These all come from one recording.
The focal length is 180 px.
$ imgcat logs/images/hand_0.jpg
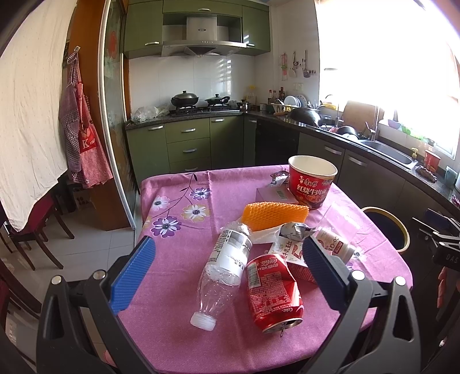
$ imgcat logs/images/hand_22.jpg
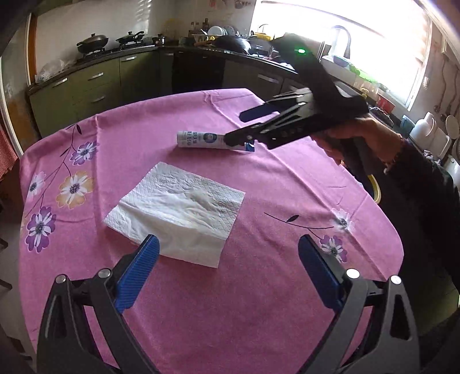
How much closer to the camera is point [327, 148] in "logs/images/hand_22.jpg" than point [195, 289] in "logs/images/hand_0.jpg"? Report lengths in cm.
5.8
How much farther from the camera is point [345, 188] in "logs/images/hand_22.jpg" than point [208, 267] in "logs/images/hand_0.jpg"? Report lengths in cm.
4.0
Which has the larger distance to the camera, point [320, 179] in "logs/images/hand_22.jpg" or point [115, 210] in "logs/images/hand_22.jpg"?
point [320, 179] in "logs/images/hand_22.jpg"
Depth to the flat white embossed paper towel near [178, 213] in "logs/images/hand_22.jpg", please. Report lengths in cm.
18.6
